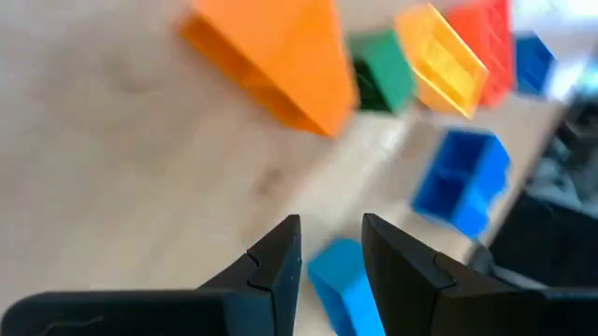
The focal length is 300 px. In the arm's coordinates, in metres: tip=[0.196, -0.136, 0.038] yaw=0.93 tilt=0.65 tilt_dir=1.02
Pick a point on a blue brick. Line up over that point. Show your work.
Blue brick: at (341, 281)
Spot straight below the gripper: (272, 193)
Gap right in the image: about 0.022 m
Gap up in the image: about -0.042 m
Image right, in the arm's axes = (cos(yaw), sin(yaw)) = (cos(0.93), sin(0.93)) = (0.598, 0.802)
Image up, in the arm's axes = (-sin(yaw), cos(yaw)) = (-0.802, 0.598)
Move = gap right * image right + gap up * image up = 0.022 * (0.598, 0.802) + (-0.042) * (-0.802, 0.598) = (0.047, -0.007) m
New position = tip + move = (0.196, -0.136) + (0.047, -0.007) = (0.243, -0.143) m
Distance to move = sqrt(0.047^2 + (-0.007)^2) = 0.048 m
Already lined up (within 0.02 m)? 0.048 >= 0.02, so no
